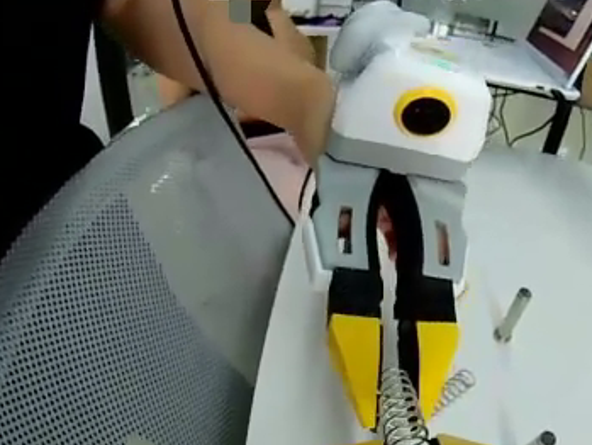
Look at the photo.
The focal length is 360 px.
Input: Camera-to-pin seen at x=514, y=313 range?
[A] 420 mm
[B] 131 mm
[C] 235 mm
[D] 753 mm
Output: C
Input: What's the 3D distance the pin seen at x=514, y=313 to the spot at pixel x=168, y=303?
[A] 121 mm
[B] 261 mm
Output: B
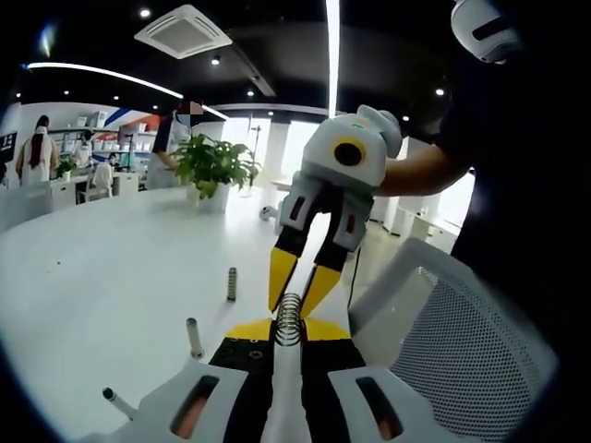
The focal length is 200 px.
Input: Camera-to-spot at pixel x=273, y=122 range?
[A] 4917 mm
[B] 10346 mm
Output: A
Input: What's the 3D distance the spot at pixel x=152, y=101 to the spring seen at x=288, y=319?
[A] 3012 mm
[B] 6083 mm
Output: B
